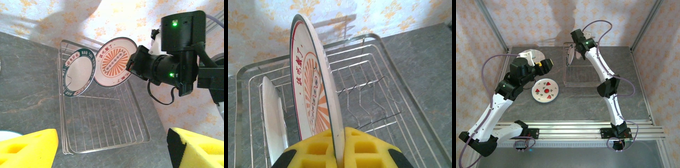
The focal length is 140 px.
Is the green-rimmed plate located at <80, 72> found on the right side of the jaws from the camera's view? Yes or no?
No

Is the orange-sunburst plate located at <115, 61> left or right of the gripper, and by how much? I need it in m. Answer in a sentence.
Compared with the fingertips, the orange-sunburst plate located at <115, 61> sits off to the side by 0.011 m right.

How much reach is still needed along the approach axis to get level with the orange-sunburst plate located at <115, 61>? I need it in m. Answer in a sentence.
Along the tool axis, the orange-sunburst plate located at <115, 61> sits beyond the tool tip by 0.377 m.

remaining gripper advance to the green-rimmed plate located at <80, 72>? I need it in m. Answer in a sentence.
The axial distance from the jaws to the green-rimmed plate located at <80, 72> is 0.371 m.

